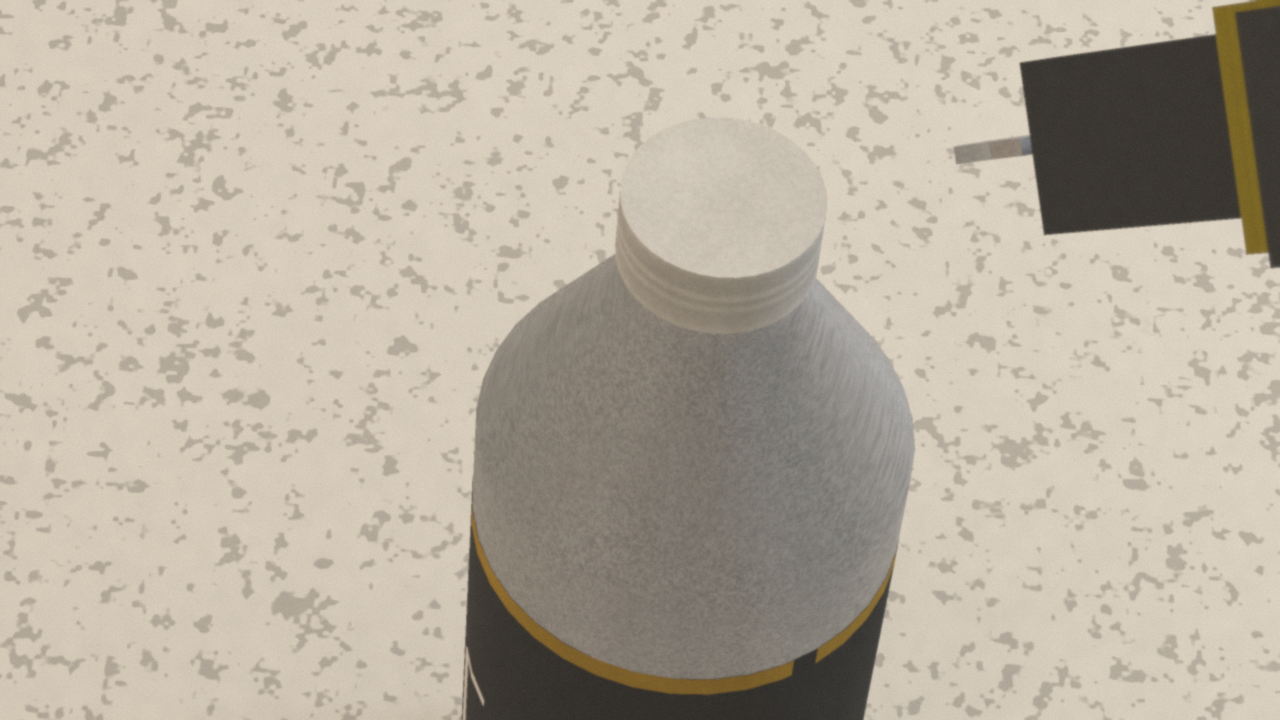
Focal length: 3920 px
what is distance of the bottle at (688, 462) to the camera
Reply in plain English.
57.9 cm from the camera.
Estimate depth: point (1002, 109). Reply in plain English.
The camera is 82.7 cm from point (1002, 109).
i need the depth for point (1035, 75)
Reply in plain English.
It's roughly 44.2 cm from the lens.
